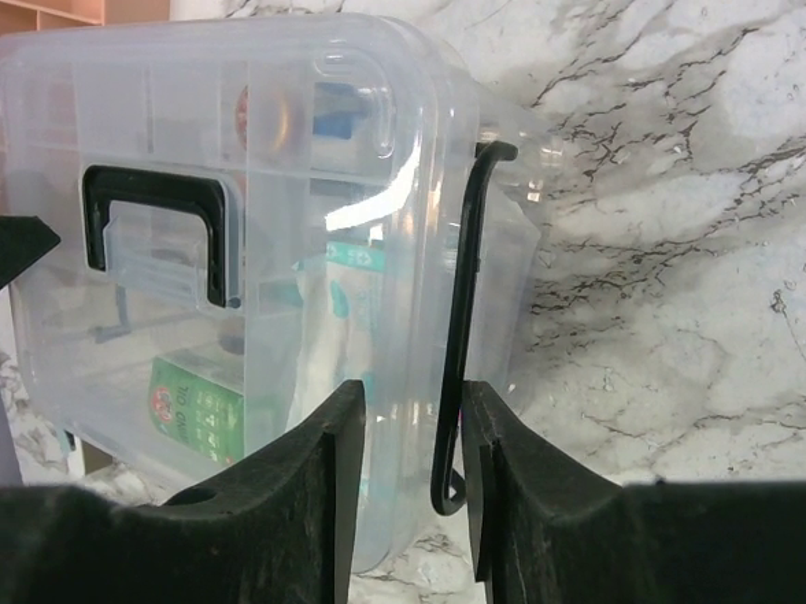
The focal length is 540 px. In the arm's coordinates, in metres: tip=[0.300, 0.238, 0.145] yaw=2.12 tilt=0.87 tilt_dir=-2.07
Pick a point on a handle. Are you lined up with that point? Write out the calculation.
Handle: pixel (191, 195)
Spot straight below the gripper: (417, 389)
Offset right in the picture: about -0.078 m
Offset up in the picture: about 0.056 m
Picture right, in the arm's axes = (cos(yaw), sin(yaw)) = (cos(2.12), sin(2.12)) = (-0.522, 0.853)
Picture up, in the arm's axes = (-sin(yaw), cos(yaw)) = (-0.853, -0.522)
Move = offset right * picture right + offset up * picture up = -0.078 * (-0.522, 0.853) + 0.056 * (-0.853, -0.522) = (-0.007, -0.096) m
Target = tip + move = (0.300, 0.238) + (-0.007, -0.096) = (0.293, 0.142) m
Distance to move = sqrt((-0.007)^2 + (-0.096)^2) = 0.096 m
Lined up (within 0.02 m)? 0.096 >= 0.02, so no
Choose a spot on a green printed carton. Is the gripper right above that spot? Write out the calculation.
Green printed carton: pixel (196, 384)
Spot straight below the gripper: (417, 389)
Offset right in the picture: about -0.095 m
Offset up in the picture: about -0.011 m
Picture right, in the arm's axes = (cos(yaw), sin(yaw)) = (cos(2.12), sin(2.12)) = (-0.522, 0.853)
Picture up, in the arm's axes = (-sin(yaw), cos(yaw)) = (-0.853, -0.522)
Move = offset right * picture right + offset up * picture up = -0.095 * (-0.522, 0.853) + (-0.011) * (-0.853, -0.522) = (0.059, -0.075) m
Target = tip + move = (0.300, 0.238) + (0.059, -0.075) = (0.359, 0.163) m
Distance to move = sqrt(0.059^2 + (-0.075)^2) = 0.095 m
Lined up (within 0.02 m)? 0.095 >= 0.02, so no
